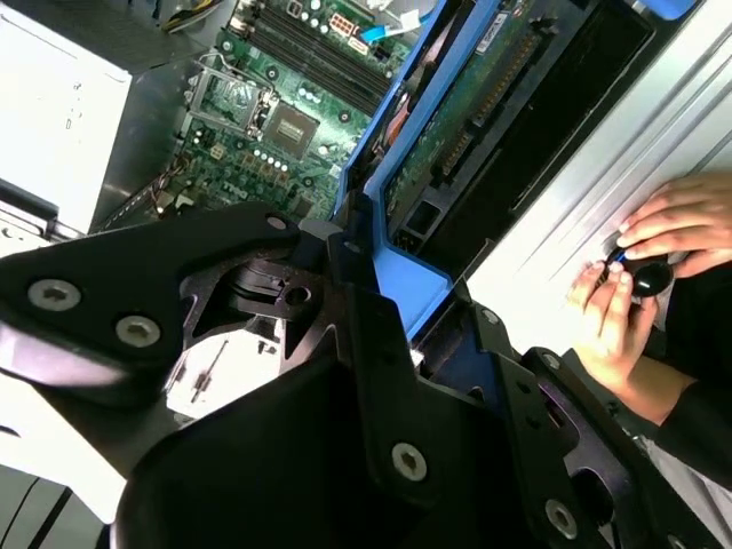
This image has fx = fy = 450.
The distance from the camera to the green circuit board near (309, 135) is forty-three centimetres.
